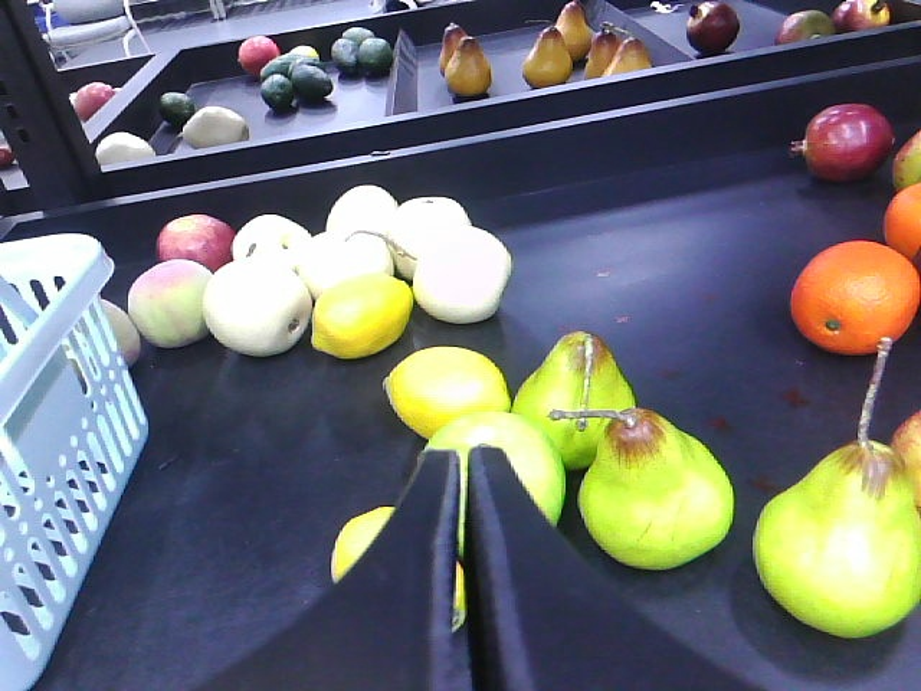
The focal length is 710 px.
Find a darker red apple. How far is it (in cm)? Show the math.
Pixel: (711, 28)
Edge pixels: (687, 28), (738, 28)
Apparent size = 738 - 687 = 51 px
True size ≈ 7.9 cm
Distance = focal length · true size / apparent size = 710 · 7.9 / 51 = 110.0 cm
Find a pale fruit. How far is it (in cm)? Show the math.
Pixel: (256, 303)
Edge pixels: (257, 256), (257, 356)
Apparent size = 356 - 256 = 100 px
True size ≈ 8.3 cm
Distance = focal length · true size / apparent size = 710 · 8.3 / 100 = 58.9 cm
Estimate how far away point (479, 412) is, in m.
0.411
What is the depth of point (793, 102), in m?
0.798
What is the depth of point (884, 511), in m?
0.312
